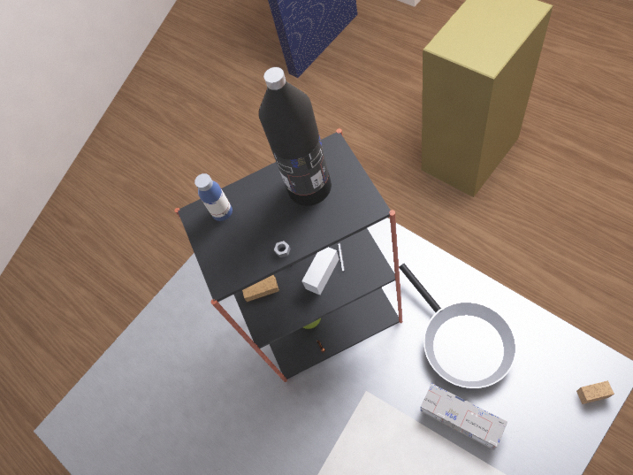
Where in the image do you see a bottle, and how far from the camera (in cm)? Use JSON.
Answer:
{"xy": [294, 140], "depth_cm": 89.4}

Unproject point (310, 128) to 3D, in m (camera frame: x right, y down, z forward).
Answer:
(-0.010, -0.178, 0.900)

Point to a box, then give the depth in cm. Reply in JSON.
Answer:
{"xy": [595, 392], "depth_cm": 137.9}

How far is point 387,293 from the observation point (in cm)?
163.7

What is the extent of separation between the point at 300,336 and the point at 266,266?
62.7cm

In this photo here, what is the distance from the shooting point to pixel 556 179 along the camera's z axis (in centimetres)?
250.7

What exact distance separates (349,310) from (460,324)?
0.32m

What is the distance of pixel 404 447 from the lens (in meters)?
1.43

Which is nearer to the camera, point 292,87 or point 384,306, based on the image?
point 292,87

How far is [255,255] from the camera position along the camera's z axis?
104.3cm

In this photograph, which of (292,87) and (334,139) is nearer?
(292,87)

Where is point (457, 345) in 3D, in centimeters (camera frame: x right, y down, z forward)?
(39.0, 29.9, 152.9)

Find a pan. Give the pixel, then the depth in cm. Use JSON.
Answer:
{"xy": [467, 340], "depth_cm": 153.1}

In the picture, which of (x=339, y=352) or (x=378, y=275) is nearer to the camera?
(x=378, y=275)

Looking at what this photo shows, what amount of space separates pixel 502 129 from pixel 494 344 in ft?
3.68

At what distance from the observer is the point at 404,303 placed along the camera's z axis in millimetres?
1613

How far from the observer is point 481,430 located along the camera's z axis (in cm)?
136.2

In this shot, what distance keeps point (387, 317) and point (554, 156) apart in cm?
145.0

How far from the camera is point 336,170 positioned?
1.10 meters

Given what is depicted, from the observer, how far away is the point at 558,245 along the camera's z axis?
236.2cm
